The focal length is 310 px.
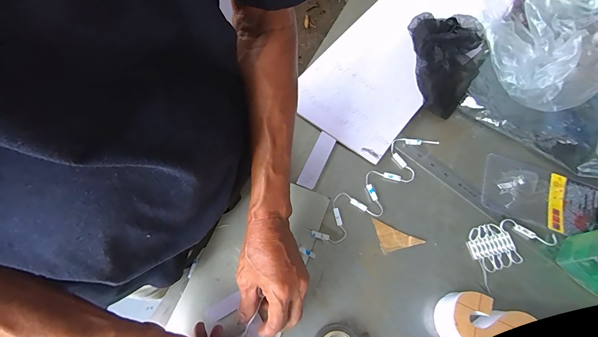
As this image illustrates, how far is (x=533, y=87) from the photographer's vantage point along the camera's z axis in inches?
19.14

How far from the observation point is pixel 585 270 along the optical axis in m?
0.412

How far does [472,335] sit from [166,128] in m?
0.403

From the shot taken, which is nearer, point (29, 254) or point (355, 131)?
point (29, 254)

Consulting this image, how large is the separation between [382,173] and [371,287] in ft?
0.564

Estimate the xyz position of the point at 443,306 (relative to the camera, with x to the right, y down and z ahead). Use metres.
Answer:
(0.195, 0.186, 0.416)

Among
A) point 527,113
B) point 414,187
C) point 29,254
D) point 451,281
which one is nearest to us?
point 29,254

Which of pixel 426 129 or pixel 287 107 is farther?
pixel 426 129

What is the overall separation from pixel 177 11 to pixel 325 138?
0.329 metres

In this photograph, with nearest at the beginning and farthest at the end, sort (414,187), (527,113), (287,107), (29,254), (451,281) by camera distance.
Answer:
(29,254) → (287,107) → (451,281) → (414,187) → (527,113)

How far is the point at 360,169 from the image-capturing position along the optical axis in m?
0.495

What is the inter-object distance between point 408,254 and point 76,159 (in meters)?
0.405

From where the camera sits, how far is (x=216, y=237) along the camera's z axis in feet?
1.443

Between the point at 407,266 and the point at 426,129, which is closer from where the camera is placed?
the point at 407,266

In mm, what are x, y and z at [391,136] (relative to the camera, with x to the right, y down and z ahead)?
(153, -52, 512)

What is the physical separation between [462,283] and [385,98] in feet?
1.038

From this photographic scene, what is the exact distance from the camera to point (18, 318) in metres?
0.264

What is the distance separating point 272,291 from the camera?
32.9 cm

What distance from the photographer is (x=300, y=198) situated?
1.531 ft

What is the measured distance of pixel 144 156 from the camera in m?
0.234

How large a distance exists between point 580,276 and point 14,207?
25.03 inches

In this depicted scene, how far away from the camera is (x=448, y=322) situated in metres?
0.410

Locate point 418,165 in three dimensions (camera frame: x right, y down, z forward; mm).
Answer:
(194, -5, 501)
